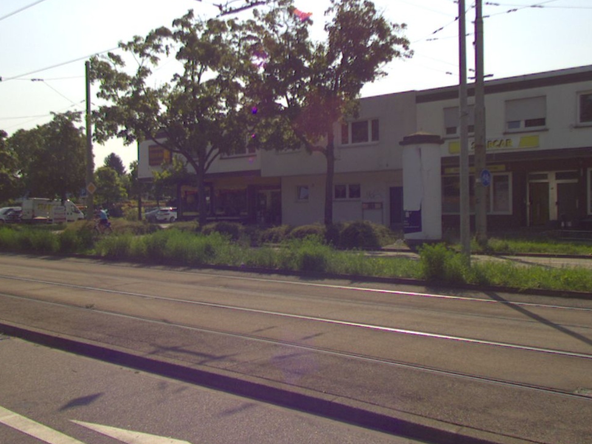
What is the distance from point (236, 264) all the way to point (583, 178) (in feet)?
64.5

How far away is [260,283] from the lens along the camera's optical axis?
40.5 ft

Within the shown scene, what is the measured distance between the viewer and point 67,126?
49.2 metres

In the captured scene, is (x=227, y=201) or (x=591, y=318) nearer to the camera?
(x=591, y=318)

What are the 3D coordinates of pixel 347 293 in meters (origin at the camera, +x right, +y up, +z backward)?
(0.89, -1.24, -11.01)

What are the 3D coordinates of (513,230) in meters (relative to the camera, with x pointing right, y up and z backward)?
(10.27, -0.37, -30.00)

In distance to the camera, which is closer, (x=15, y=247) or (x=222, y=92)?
(x=15, y=247)

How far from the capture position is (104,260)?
17598 millimetres

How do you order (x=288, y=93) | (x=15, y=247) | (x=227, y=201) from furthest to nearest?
1. (x=227, y=201)
2. (x=288, y=93)
3. (x=15, y=247)

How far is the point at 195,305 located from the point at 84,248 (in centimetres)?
1113

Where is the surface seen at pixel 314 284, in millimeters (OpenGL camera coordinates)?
(351, -1209, -12186)

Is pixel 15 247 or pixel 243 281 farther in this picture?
pixel 15 247

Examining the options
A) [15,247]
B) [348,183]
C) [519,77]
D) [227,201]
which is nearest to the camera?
[15,247]

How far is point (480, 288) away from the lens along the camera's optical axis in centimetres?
1099

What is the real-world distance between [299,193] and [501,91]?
14.0 m

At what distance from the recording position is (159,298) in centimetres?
1050

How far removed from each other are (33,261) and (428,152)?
1443 centimetres

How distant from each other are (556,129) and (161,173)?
84.2 feet

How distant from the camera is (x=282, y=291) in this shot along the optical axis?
11249mm

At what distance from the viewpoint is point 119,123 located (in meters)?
30.2

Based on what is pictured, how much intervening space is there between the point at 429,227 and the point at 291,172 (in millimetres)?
13573

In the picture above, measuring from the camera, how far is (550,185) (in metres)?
29.7

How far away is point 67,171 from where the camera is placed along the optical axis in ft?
161
